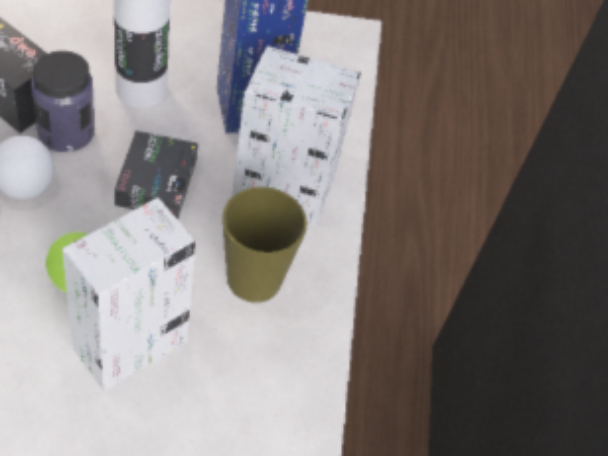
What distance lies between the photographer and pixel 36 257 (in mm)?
976

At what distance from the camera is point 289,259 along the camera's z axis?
0.923m

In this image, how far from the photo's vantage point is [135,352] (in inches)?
34.79

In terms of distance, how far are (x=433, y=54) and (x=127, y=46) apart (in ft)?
4.496

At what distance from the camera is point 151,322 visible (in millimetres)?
862

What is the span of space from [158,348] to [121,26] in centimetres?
34.9

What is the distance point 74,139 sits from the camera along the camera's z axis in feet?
3.415

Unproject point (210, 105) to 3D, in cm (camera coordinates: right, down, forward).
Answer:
(-10.7, -14.0, 113.0)

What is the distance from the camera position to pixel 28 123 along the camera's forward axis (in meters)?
1.069

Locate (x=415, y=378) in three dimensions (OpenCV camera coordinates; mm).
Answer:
(192, 265, 1812)

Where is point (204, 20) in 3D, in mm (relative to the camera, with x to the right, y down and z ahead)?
(-122, -255, 1212)

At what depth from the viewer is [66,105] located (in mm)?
996

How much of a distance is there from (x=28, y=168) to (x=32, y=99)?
0.114 metres

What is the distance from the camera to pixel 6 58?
103.7cm

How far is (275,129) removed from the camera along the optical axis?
953 millimetres
